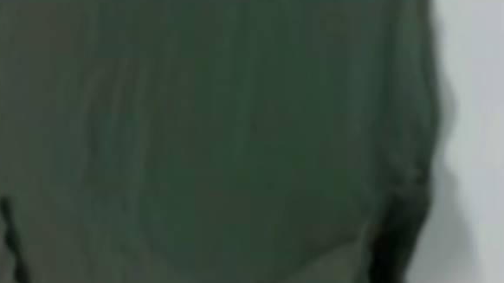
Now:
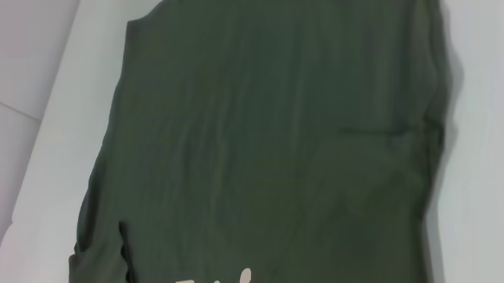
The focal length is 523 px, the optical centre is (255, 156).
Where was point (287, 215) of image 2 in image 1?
[234, 238]
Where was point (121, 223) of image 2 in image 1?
[3, 200]
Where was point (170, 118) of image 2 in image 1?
[66, 71]
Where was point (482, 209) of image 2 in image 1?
[477, 282]
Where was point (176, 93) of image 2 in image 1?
[73, 38]
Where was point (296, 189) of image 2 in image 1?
[245, 207]
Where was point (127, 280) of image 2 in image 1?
[16, 279]
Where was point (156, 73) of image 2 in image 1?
[43, 3]
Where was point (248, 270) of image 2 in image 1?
out of view
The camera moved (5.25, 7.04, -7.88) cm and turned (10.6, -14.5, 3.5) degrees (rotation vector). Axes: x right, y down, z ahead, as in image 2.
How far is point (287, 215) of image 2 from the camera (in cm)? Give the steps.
In image 1: (234, 238)
Lens distortion: small
Corrected for the turn = (234, 238) rotated by (-10.6, 14.5, -3.5) degrees = (379, 342)
Parallax in y = 342 − 215 = 127 px
Pixels from centre = 342 − 156 = 186 px
Depth = (focal length × move down − pixels from centre × move ahead) ÷ parallax = (523 × 7.04 − 186 × (-7.88)) ÷ 127 = (3681.92 − (-1465.68)) ÷ 127 = 5147.6 ÷ 127 = 40.5 cm
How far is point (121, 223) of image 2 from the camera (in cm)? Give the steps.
In image 1: (3, 200)
Lens distortion: small
Corrected for the turn = (3, 200) rotated by (-10.6, 14.5, -3.5) degrees = (152, 304)
Parallax in y = 304 − 223 = 81 px
Pixels from centre = 304 − 156 = 148 px
Depth = (focal length × move down − pixels from centre × move ahead) ÷ parallax = (523 × 7.04 − 148 × (-7.88)) ÷ 81 = (3681.92 − (-1166.24)) ÷ 81 = 4848.16 ÷ 81 = 59.9 cm
